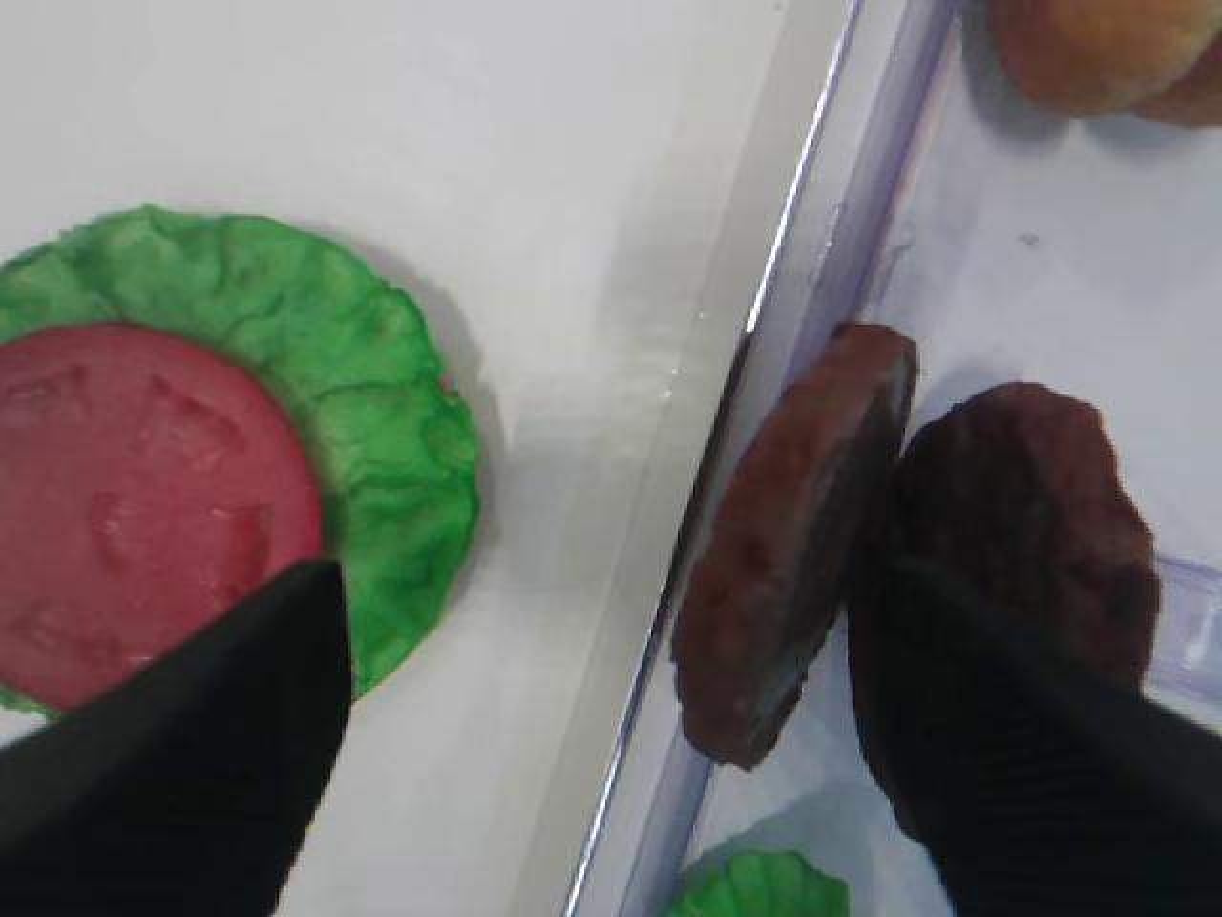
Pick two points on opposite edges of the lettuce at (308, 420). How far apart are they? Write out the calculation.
True size ~ 10.3 cm
Endpoints: (104, 218), (458, 569)
Size in the image = sqrt((458 - 104)**2 + (569 - 218)**2) = 499 px
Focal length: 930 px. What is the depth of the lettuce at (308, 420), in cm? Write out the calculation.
Distance from the camera = focal length * true size / size in the image = 930 * 10.3 / 499 = 19.2 cm
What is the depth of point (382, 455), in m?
0.20
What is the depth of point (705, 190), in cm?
21.9
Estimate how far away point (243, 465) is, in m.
0.19
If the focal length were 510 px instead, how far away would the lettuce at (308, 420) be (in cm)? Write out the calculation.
Distance from the camera = focal length * true size / size in the image = 510 * 10.3 / 499 = 10.5 cm
